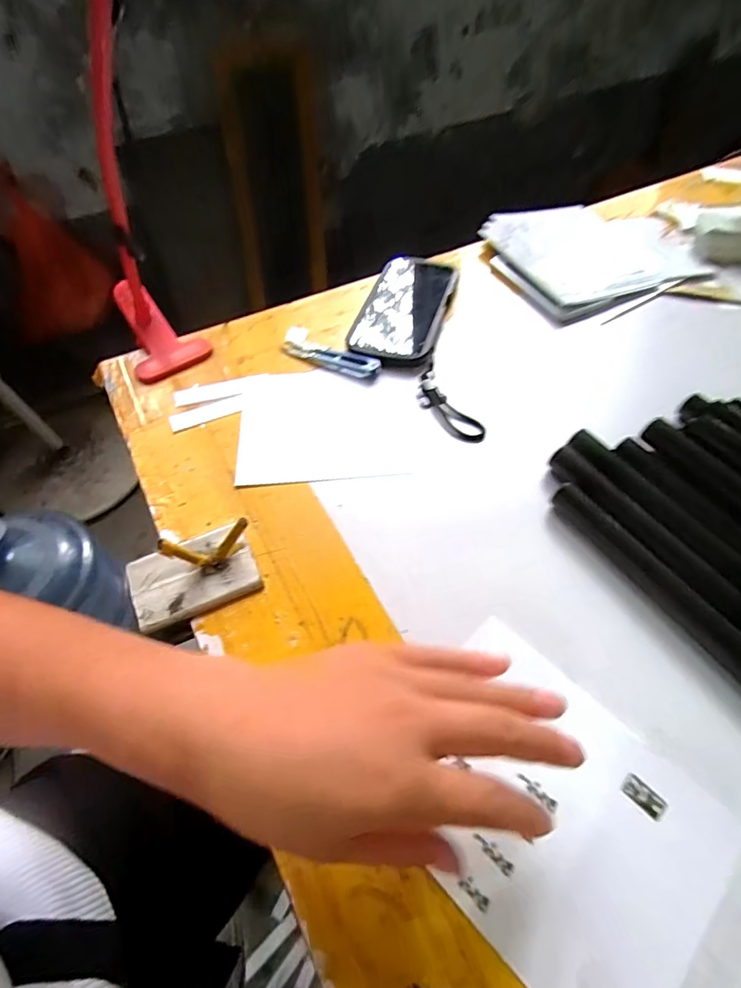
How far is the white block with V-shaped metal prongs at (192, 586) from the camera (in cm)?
32.0
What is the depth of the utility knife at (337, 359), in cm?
47.0
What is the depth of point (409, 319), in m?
0.505
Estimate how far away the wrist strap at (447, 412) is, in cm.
43.3
